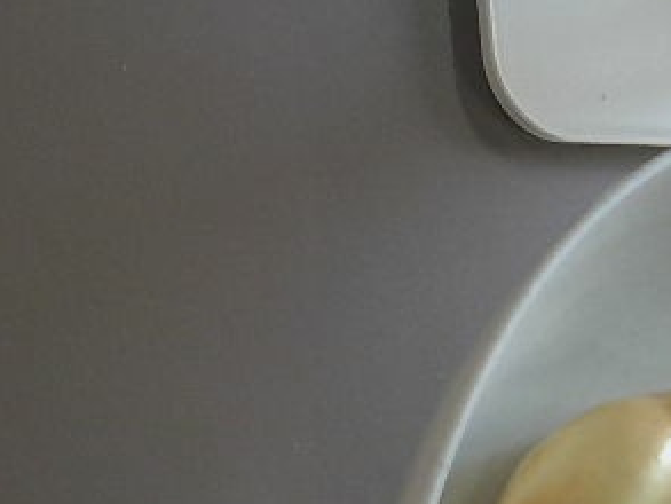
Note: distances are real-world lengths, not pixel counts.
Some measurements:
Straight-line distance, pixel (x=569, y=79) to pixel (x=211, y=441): 21 cm.
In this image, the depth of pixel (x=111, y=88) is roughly 35 cm.
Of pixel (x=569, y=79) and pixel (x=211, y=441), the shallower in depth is pixel (x=211, y=441).
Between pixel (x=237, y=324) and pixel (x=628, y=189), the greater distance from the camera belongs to pixel (x=237, y=324).
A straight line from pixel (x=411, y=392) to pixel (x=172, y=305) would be 9 cm long.
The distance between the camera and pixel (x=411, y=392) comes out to 38 cm.
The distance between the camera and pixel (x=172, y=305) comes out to 35 cm.
